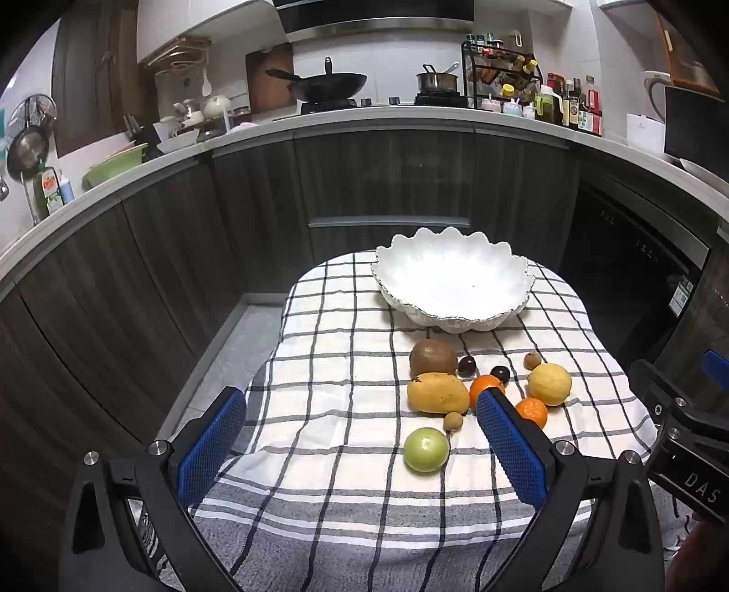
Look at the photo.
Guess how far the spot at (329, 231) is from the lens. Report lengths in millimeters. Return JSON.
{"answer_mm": 1015}
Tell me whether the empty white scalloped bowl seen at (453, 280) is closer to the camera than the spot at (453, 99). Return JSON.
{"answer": true}
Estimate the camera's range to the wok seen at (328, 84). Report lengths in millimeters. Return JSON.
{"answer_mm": 793}
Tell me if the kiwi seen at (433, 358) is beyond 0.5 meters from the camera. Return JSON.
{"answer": false}
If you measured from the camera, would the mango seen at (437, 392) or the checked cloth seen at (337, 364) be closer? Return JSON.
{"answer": "mango"}
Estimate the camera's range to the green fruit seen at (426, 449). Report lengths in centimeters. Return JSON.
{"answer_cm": 24.4}
